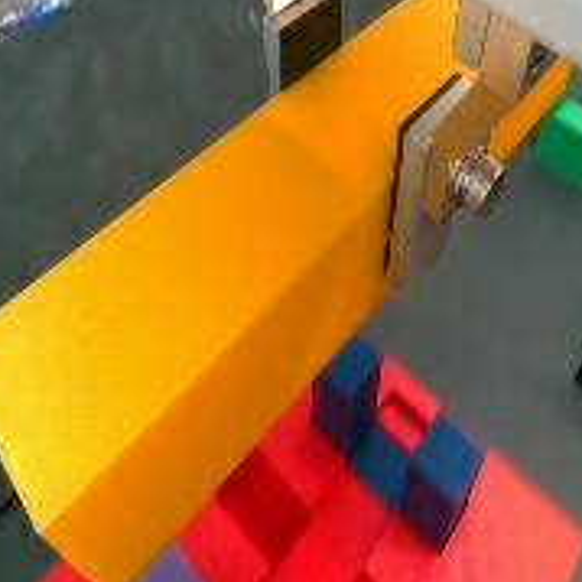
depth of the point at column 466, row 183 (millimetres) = 119
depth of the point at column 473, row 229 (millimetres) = 486
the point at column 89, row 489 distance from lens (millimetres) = 95
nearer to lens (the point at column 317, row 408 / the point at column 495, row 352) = point at column 317, row 408
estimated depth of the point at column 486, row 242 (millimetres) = 477
